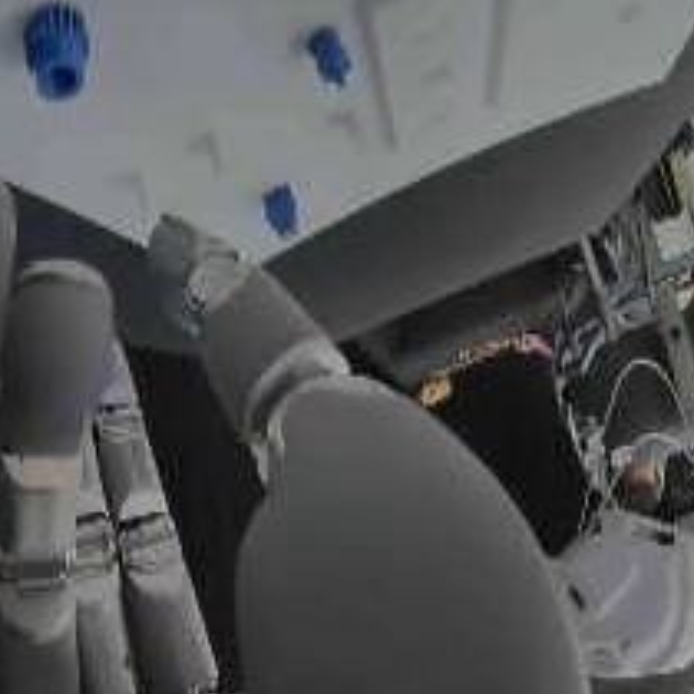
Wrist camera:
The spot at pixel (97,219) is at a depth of 8.3 inches.
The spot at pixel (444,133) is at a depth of 11.2 inches.
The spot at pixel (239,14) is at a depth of 6.0 inches.
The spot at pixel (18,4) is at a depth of 4.0 inches.
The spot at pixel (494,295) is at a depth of 55.5 inches.
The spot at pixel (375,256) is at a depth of 17.9 inches.
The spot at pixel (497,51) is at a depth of 8.8 inches.
